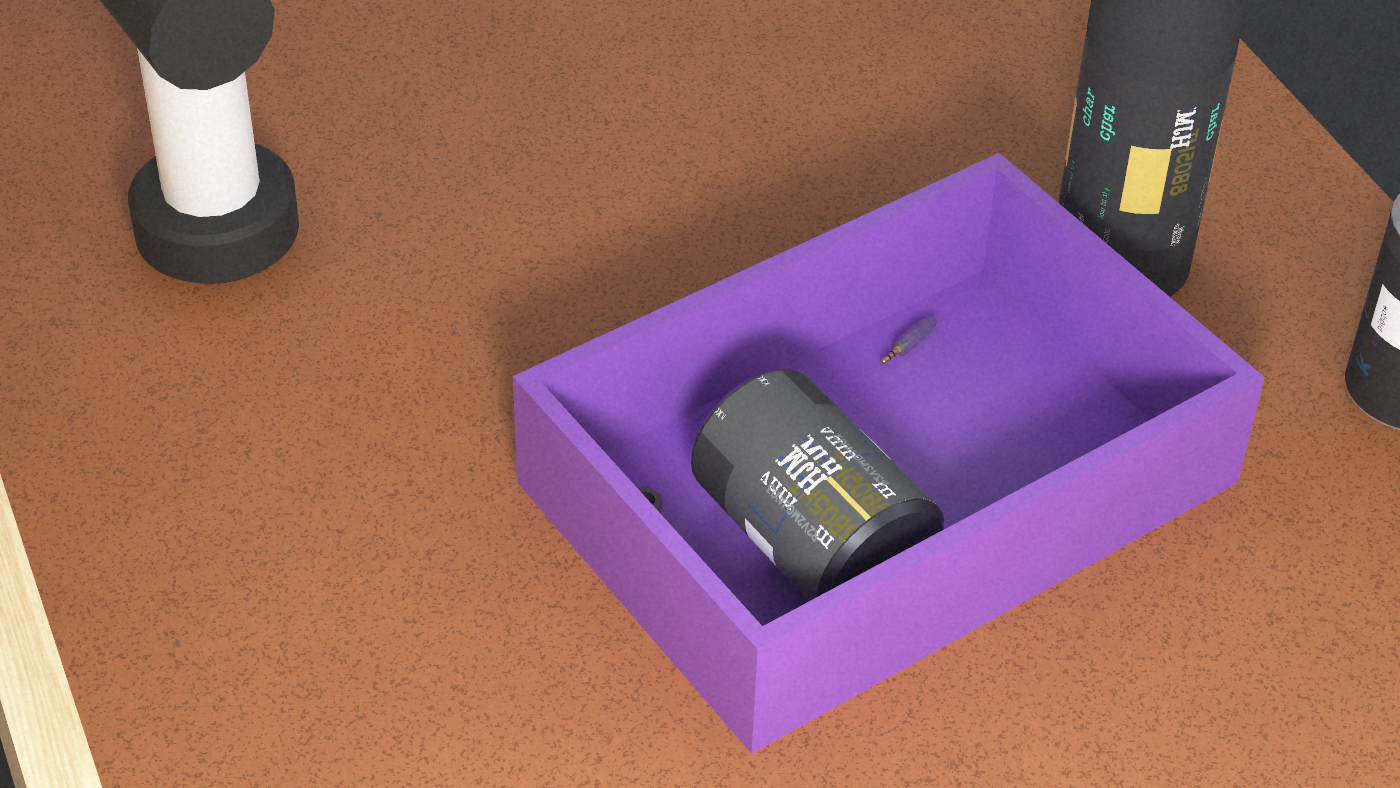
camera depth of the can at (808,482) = 1.16 meters
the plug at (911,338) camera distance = 1.32 meters
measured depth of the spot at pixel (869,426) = 1.29 meters
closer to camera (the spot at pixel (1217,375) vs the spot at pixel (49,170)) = The spot at pixel (1217,375)
